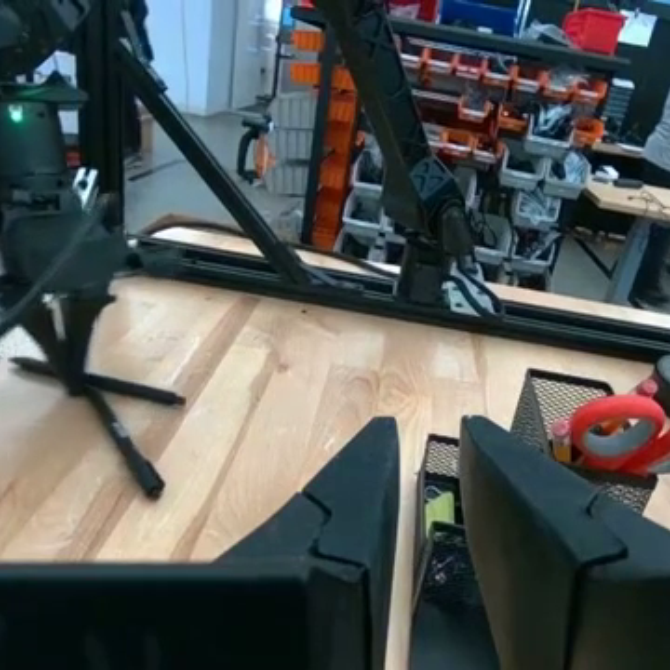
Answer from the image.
is the red-handled scissors at [644, 449] on the gripper's right side
Return a boolean. Answer: true
From the gripper's perspective, how far above or below its aim is the red-handled scissors at [644, 449] (inches)? A rough figure will do. Answer: Offset is 3 inches down.
After a 2.9 inches push forward along its pointing axis, is the end effector still shy of the red-handled scissors at [644, 449]? Return a boolean. Answer: true
